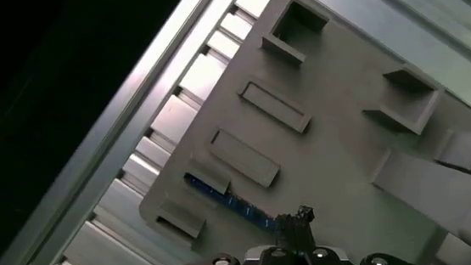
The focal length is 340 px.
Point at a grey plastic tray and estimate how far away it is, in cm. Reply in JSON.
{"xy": [294, 128], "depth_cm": 25.3}
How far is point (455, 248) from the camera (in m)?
0.271
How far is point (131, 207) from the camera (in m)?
0.262
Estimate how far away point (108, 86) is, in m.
1.030
